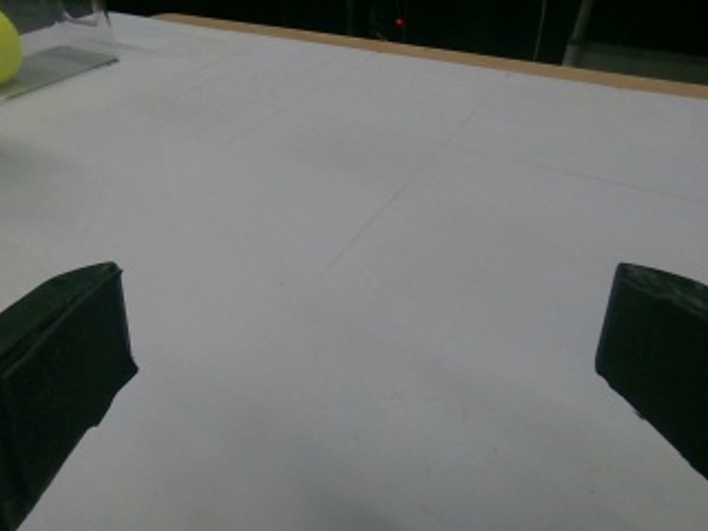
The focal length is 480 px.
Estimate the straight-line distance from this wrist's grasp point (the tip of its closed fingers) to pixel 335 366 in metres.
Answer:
0.063

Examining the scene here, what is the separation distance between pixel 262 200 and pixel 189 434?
13.6 cm

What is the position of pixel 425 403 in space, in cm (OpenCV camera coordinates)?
(2.3, 4.5, 15.8)

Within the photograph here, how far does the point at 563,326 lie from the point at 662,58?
1.532m

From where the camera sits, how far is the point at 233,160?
284 millimetres

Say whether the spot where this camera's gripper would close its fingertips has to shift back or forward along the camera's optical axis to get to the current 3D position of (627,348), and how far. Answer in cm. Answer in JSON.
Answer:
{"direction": "back", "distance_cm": 2.7}

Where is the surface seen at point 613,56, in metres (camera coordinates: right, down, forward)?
(0.747, -0.604, 1.433)

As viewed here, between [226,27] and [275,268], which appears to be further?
[226,27]

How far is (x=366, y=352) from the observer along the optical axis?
174 mm

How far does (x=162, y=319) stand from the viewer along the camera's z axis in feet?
0.603

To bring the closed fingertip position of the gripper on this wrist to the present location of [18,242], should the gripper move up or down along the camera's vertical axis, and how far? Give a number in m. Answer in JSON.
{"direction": "up", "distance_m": 0.020}

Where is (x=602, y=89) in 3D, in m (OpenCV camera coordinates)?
(0.184, -0.131, 0.368)

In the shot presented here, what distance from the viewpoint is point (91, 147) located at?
11.68 inches

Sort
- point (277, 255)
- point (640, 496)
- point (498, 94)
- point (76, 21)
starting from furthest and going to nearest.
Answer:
1. point (76, 21)
2. point (498, 94)
3. point (277, 255)
4. point (640, 496)

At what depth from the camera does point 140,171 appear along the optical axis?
10.73 inches

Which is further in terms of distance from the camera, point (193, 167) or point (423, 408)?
point (193, 167)

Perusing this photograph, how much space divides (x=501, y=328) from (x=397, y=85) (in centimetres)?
25.4

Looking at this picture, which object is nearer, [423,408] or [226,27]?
[423,408]

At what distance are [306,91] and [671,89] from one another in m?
0.282

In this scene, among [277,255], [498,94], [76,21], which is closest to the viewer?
[277,255]

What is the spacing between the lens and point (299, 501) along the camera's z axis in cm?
13.3

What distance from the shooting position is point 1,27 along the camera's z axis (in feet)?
1.126

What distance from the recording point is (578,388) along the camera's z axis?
165 mm

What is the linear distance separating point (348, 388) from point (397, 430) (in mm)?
22

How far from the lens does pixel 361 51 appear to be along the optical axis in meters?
0.444

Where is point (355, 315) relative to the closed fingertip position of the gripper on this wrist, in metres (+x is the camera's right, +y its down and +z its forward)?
(-0.001, 0.011, 0.076)

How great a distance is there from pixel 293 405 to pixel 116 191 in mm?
172
